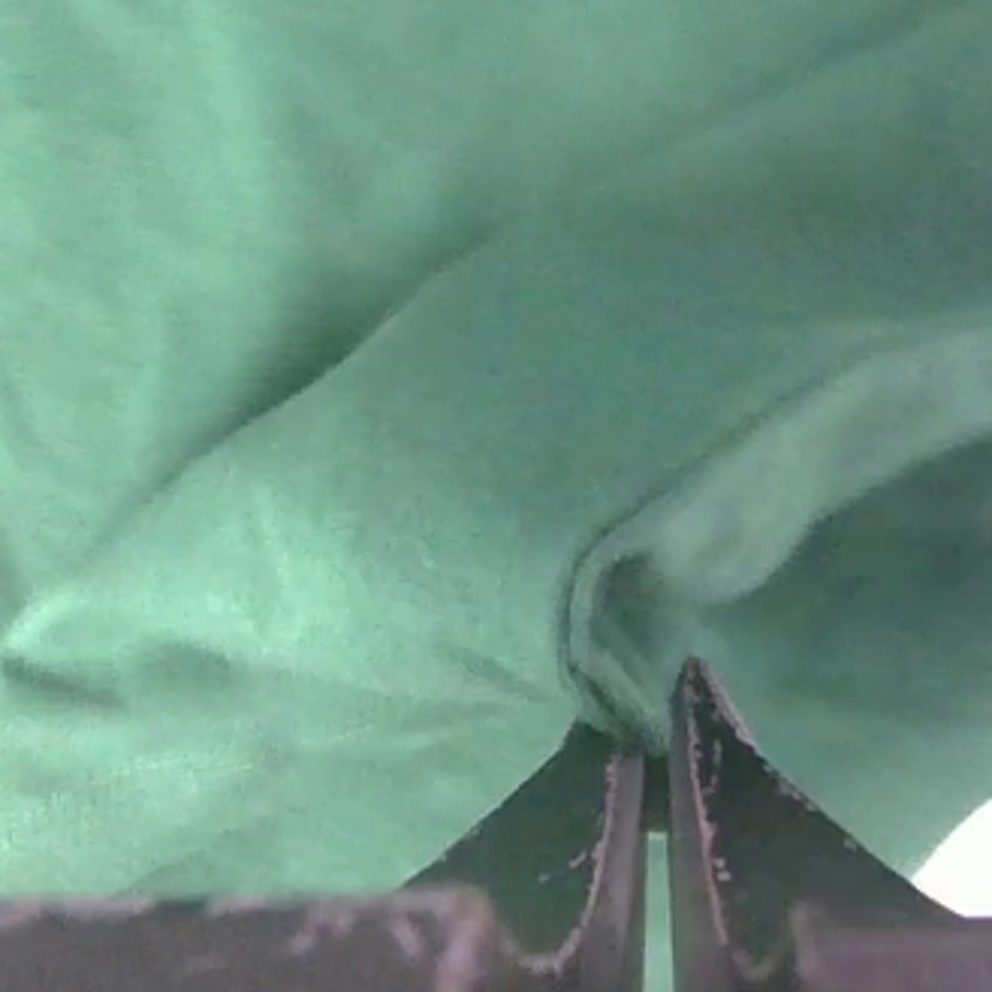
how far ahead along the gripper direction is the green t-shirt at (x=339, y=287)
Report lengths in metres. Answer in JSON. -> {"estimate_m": 0.051}
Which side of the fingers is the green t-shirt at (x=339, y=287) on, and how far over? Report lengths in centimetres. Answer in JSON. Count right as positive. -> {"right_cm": -4.5}
